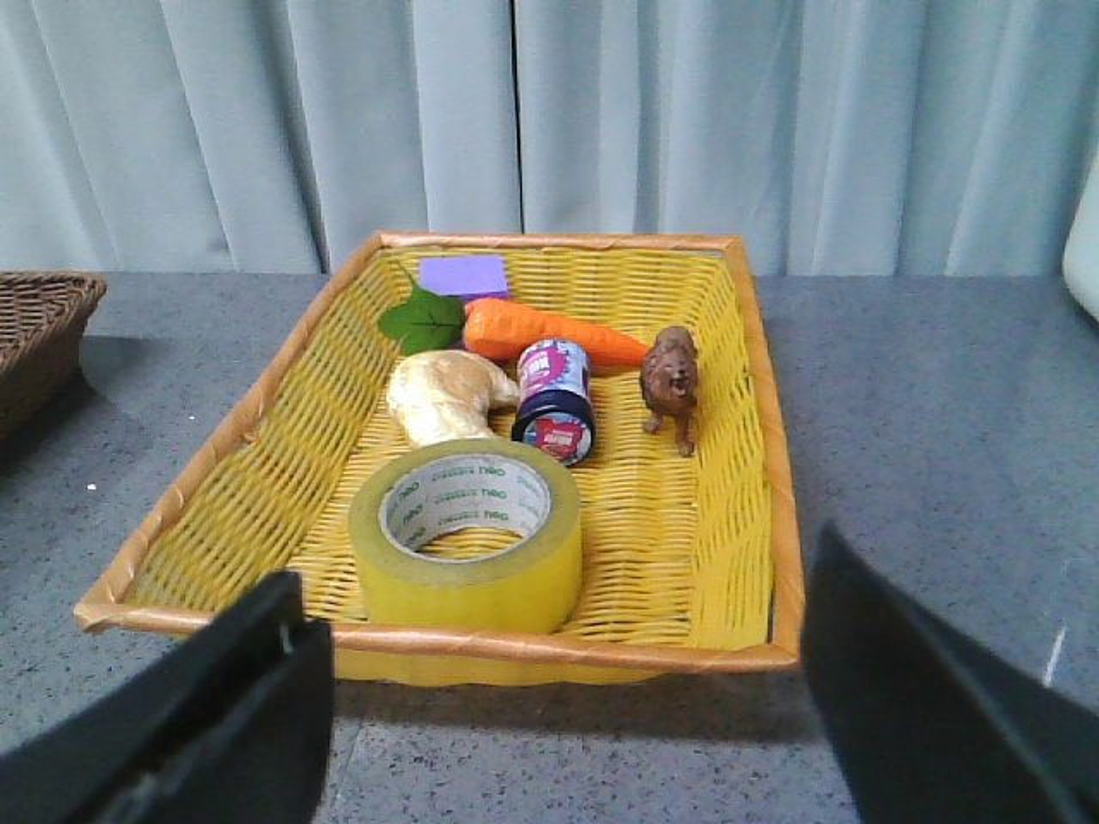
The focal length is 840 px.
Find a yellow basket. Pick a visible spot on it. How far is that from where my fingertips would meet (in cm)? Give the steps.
Where the fingertips would meet: pixel (565, 624), depth: about 11.7 cm
Yellow basket: pixel (692, 587), depth: about 41.9 cm
Forward = object depth - fingertip depth = 41.9 - 11.7 = 30.2 cm
Right of the fingertips: about 7.0 cm
Down from the fingertips: about 6.5 cm
Total distance = sqrt(forward^2 + right^2 + down^2) = sqrt(30.2^2 + 7.0^2 + 6.5^2) = 31.7 cm
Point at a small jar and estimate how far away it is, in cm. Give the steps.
Position in the image: (555, 419)
Opposite edges: (521, 401), (589, 401)
Span in the image = 589 - 521 = 68 px
Real span: about 4.1 cm
Distance from the camera = focal length * real span / span in the image = 840 * 4.1 / 68 = 50.6 cm
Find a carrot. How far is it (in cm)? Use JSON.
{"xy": [502, 327], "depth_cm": 55.3}
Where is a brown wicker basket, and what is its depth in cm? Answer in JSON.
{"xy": [28, 364], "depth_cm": 54.8}
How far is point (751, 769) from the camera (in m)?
0.342
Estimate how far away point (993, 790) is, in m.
0.070
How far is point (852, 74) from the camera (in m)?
0.669
